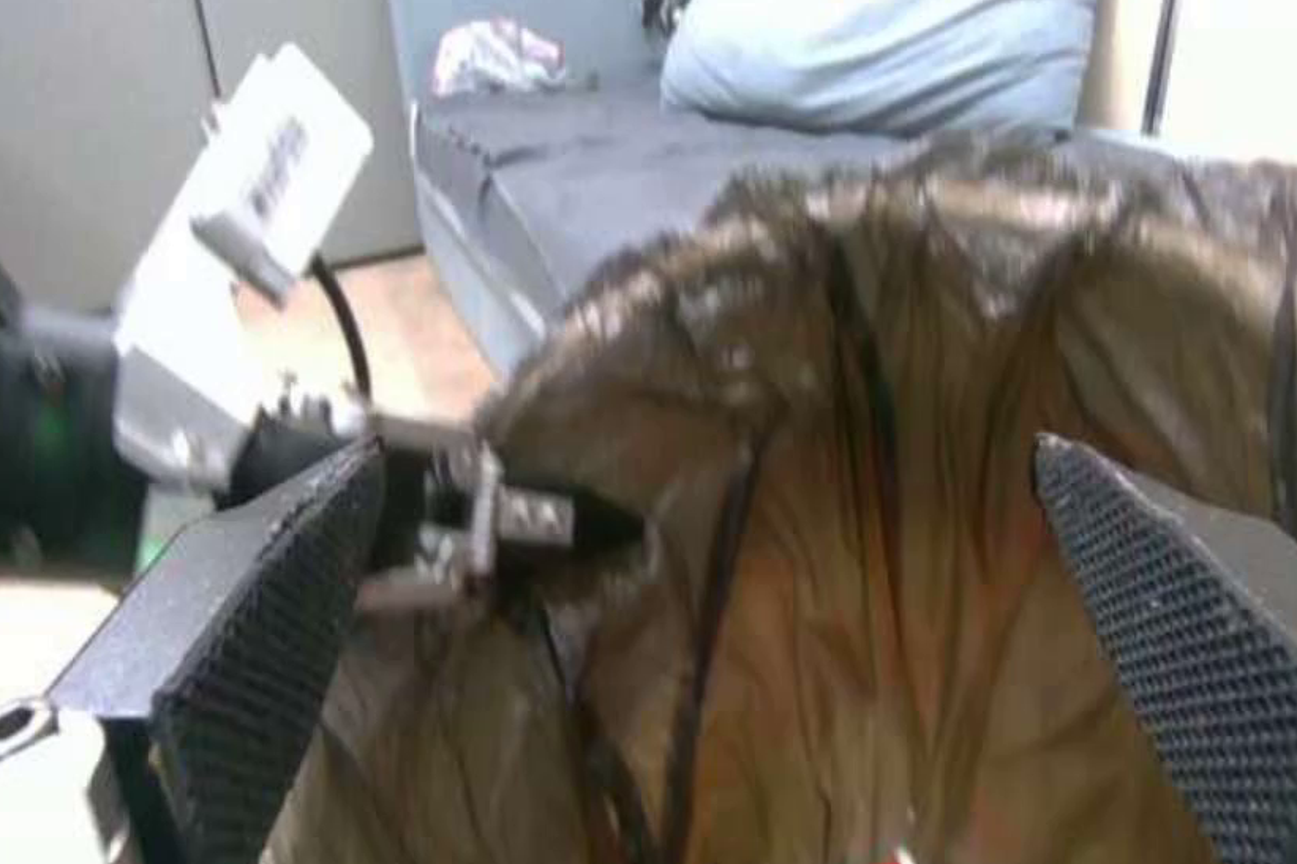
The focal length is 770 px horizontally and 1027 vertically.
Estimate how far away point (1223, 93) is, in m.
0.884
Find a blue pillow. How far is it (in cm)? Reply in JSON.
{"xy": [896, 5], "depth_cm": 99.2}
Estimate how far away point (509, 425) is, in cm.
20.1
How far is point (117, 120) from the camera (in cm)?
155.2
